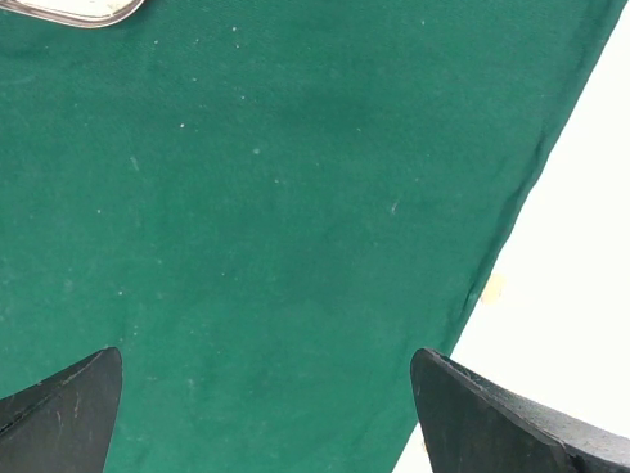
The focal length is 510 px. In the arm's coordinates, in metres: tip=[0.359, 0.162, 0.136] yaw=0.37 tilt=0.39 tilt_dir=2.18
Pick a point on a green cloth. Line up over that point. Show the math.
Green cloth: at (257, 184)
Where the gripper would land: (290, 217)
Offset right in the image ≈ -0.016 m
Offset up in the image ≈ 0.016 m
Image right, in the arm's axes = (cos(yaw), sin(yaw)) = (cos(0.37), sin(0.37)) = (0.932, 0.362)
Image up, in the arm's axes = (-sin(yaw), cos(yaw)) = (-0.362, 0.932)
Move = offset right · image right + offset up · image up = -0.016 · (0.932, 0.362) + 0.016 · (-0.362, 0.932) = (-0.021, 0.009) m
Target = tip + move = (0.359, 0.162) + (-0.021, 0.009) = (0.338, 0.171) m
Distance to move = √((-0.021)² + 0.009²) = 0.023 m
Lined up to begin with (within 0.02 m)? 0.023 ≥ 0.02, so no
